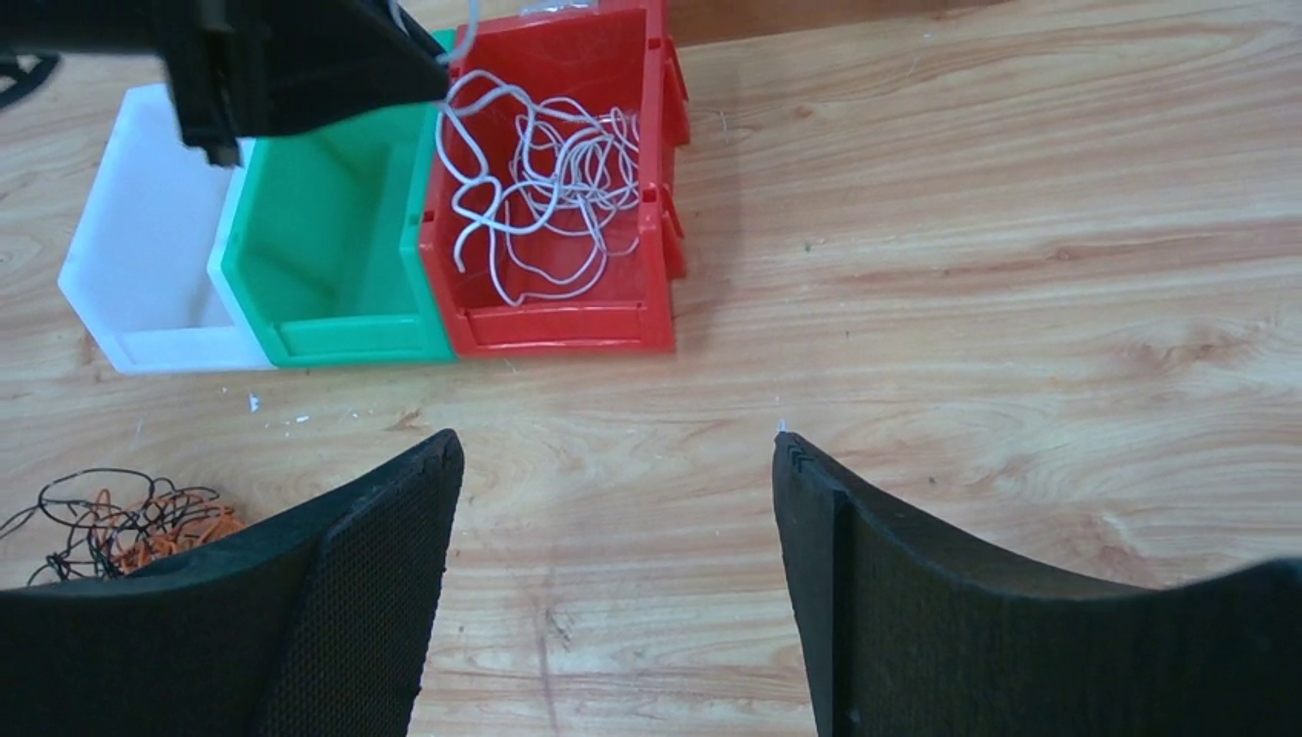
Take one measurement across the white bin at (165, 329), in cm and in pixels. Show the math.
Actual size ≈ 18.9 cm
Edges: (128, 90), (172, 372)
Apparent size = √((172 - 128)² + (372 - 90)²) = 285 px
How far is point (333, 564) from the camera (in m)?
0.087
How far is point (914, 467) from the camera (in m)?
0.309
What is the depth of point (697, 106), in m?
0.405
